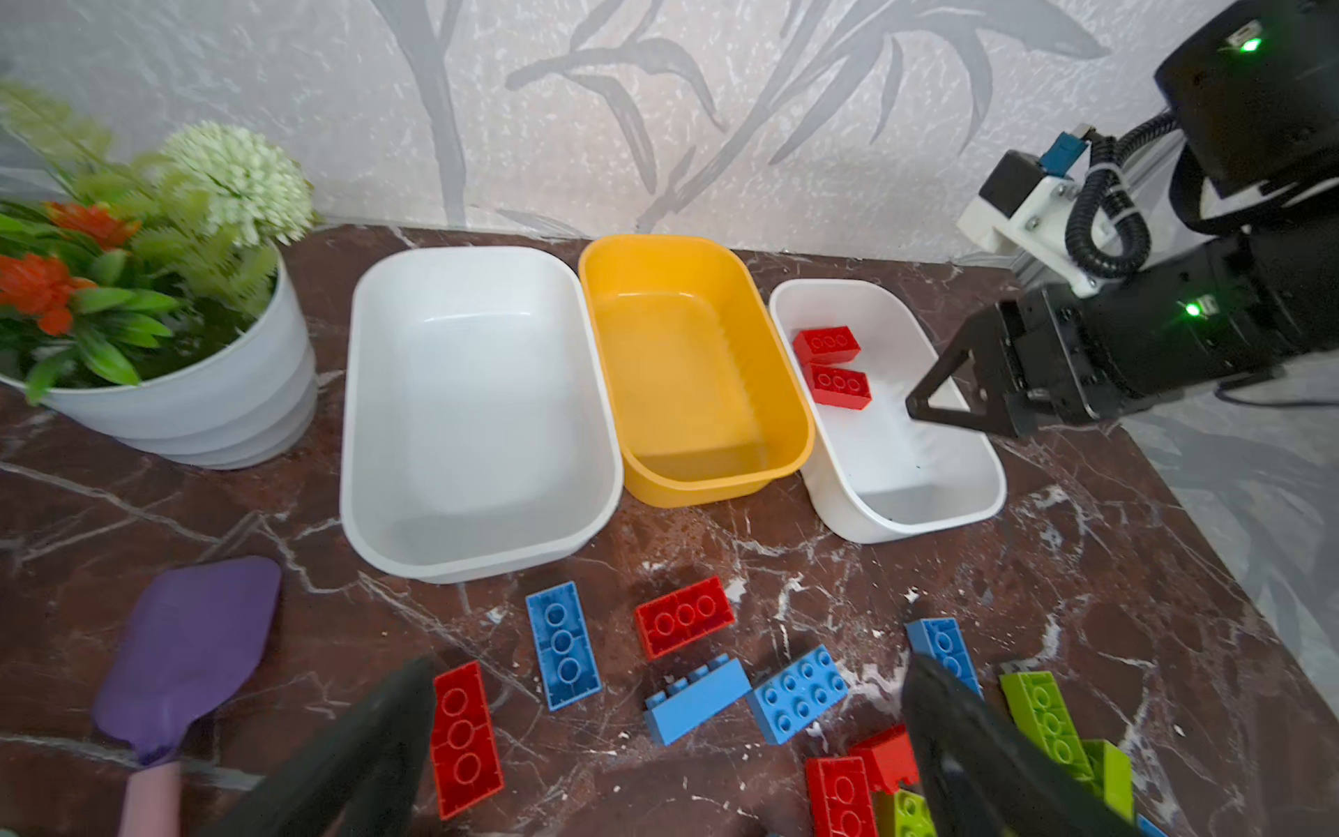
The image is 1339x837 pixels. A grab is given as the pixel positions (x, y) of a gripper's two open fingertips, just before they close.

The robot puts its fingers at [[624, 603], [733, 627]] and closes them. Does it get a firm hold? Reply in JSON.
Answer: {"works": true}

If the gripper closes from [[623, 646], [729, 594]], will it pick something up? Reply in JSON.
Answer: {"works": true}

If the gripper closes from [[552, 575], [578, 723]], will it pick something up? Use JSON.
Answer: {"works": false, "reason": "blocked"}

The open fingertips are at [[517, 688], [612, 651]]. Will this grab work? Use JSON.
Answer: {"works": true}

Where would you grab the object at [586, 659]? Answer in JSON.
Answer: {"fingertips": [[519, 663], [600, 631]]}

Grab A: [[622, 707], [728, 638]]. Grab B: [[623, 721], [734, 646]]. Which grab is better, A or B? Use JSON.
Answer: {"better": "B", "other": "slips"}

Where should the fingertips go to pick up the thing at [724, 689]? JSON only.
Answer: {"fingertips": [[674, 659], [706, 738]]}

